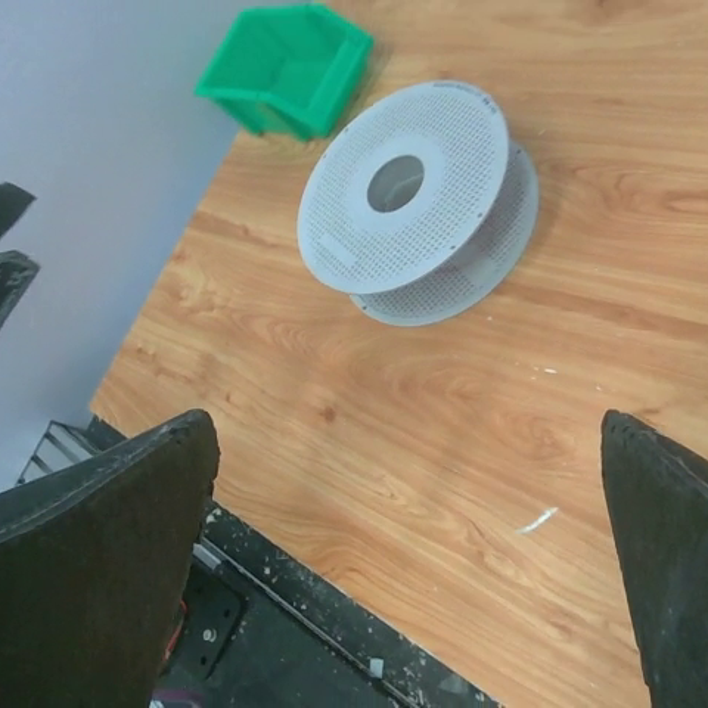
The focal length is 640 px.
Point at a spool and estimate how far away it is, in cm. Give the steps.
Pixel: (421, 198)
Opposite edges: (337, 290), (505, 122)
Apparent size = √((505 − 337)² + (290 − 122)²) = 238 px
Real size ≈ 18.0 cm
Distance = focal length × real size / apparent size = 640 × 18.0 / 238 = 48.4 cm
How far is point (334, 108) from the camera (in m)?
0.651
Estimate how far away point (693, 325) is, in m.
0.414
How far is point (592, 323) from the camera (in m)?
0.450
